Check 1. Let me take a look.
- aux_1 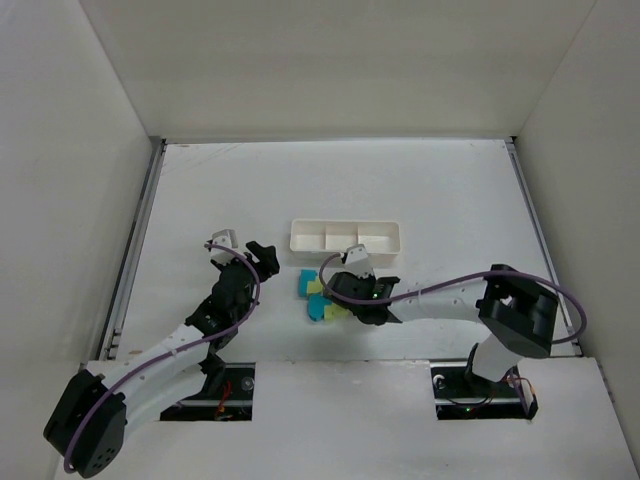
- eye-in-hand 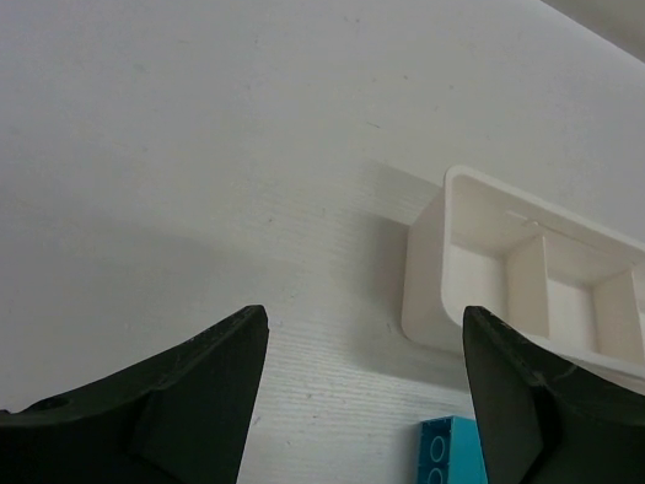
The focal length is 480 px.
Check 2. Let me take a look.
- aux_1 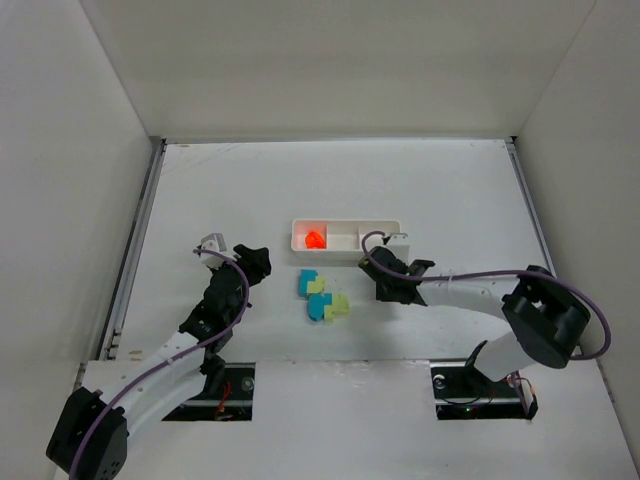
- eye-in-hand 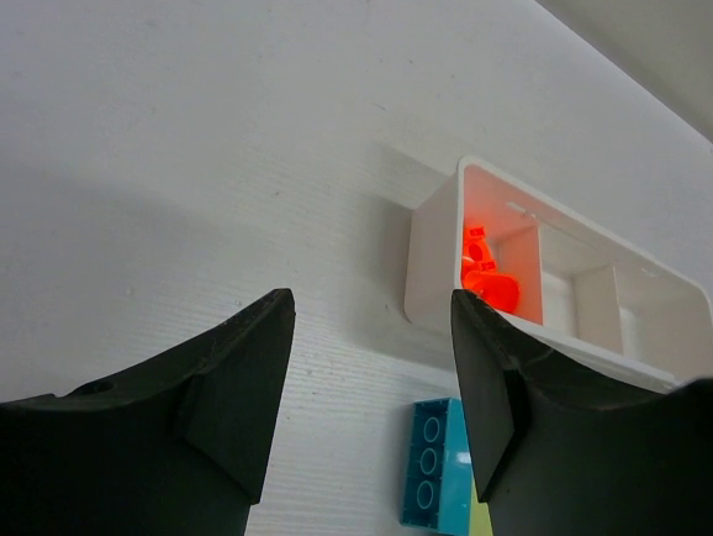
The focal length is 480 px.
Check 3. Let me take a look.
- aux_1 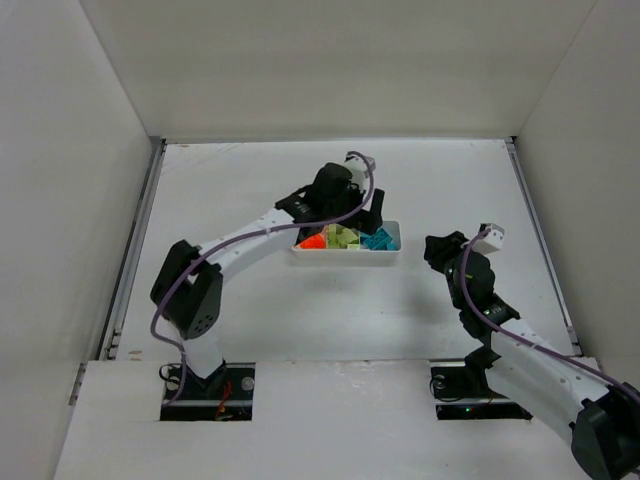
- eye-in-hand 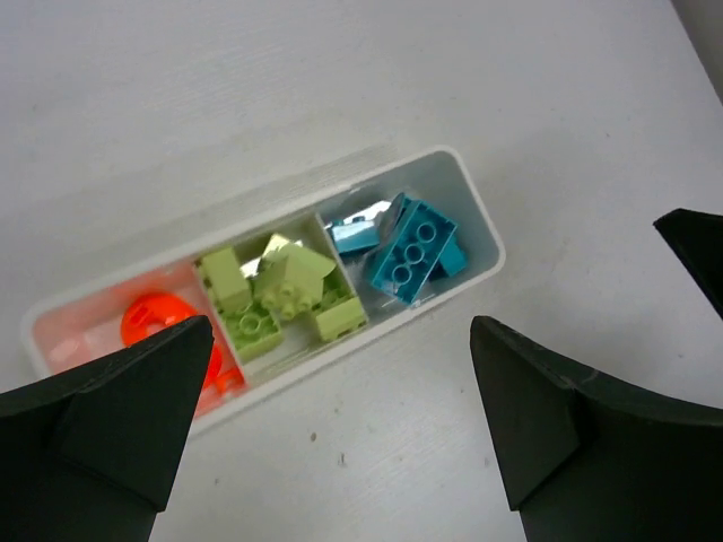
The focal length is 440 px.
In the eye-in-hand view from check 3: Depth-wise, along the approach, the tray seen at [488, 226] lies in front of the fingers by 14.4cm.
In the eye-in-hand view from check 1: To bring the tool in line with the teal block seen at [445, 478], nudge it right.
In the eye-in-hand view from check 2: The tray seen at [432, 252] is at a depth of 27.5cm.
